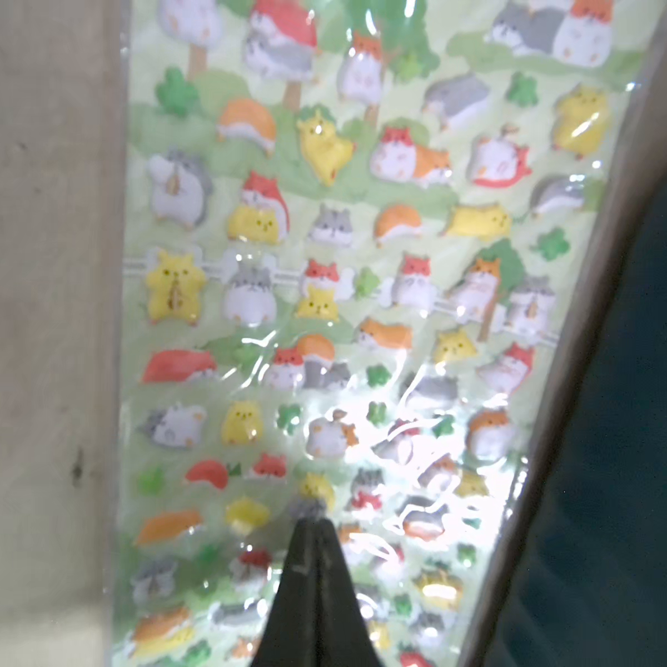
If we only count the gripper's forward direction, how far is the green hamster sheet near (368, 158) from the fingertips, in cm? About 2.0cm, forward only.
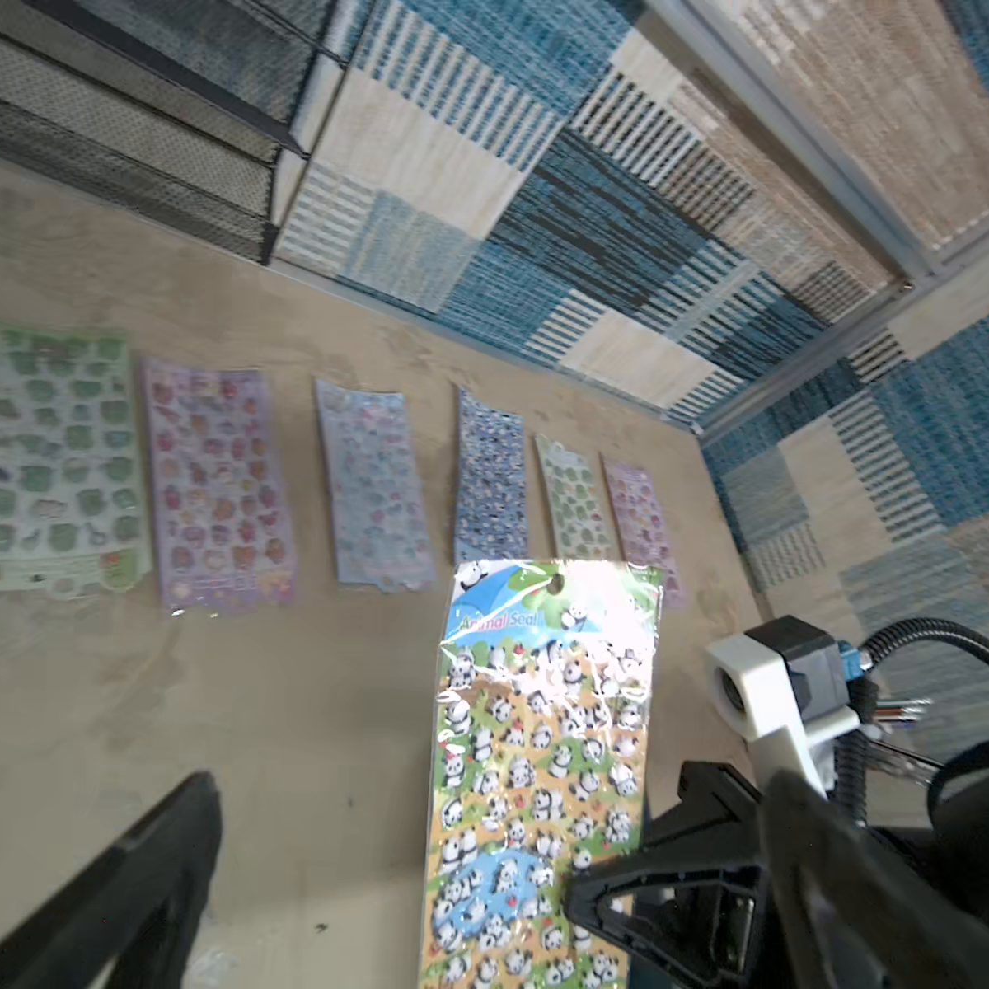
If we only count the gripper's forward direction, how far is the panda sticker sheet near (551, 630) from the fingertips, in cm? About 11.0cm, forward only.
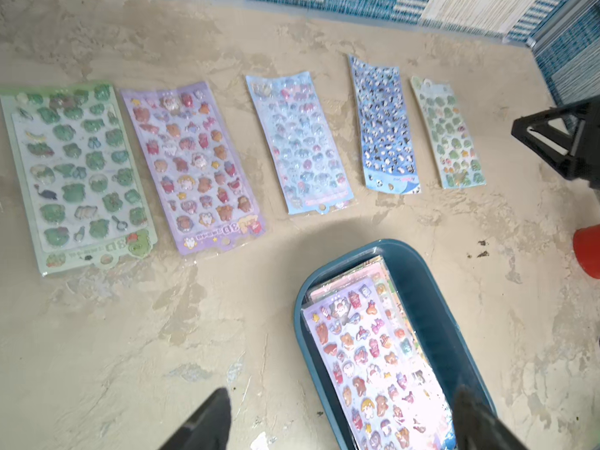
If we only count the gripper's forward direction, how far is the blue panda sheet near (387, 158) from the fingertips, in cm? About 37.5cm, forward only.
